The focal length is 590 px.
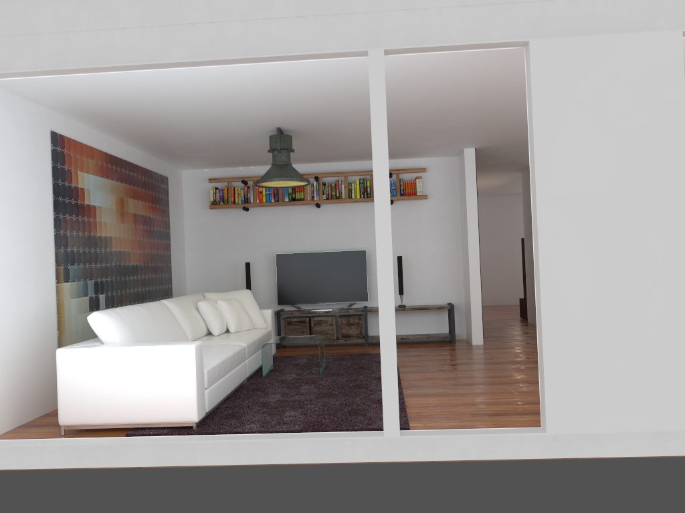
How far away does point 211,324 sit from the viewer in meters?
6.06

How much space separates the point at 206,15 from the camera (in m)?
3.36

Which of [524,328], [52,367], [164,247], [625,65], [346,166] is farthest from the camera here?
[524,328]

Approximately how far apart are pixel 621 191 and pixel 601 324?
71 centimetres

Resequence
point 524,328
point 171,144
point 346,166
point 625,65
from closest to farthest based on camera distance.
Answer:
1. point 625,65
2. point 171,144
3. point 346,166
4. point 524,328

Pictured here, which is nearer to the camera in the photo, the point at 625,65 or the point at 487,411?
the point at 625,65

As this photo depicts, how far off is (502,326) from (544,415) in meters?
6.34

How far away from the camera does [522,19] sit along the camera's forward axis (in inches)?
128

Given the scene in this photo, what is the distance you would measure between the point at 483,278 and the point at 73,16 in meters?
11.4

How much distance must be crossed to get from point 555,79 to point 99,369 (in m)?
3.39

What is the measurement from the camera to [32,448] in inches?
134

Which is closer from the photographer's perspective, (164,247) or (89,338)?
(89,338)

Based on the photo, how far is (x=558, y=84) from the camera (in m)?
3.15

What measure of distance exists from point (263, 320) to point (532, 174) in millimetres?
4184

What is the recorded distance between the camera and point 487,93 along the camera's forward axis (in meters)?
5.05

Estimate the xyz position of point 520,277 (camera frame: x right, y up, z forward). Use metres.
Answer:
(4.07, -0.48, 13.53)

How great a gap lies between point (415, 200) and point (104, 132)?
13.4 feet

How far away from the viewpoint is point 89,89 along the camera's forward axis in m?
4.49

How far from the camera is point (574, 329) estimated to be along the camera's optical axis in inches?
123

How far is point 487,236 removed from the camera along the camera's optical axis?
1359 centimetres

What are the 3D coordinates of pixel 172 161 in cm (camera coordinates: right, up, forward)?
(-220, 122, 767)

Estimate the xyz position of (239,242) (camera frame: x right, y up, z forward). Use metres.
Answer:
(-1.44, 0.20, 8.29)

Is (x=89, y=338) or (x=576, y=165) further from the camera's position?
(x=89, y=338)
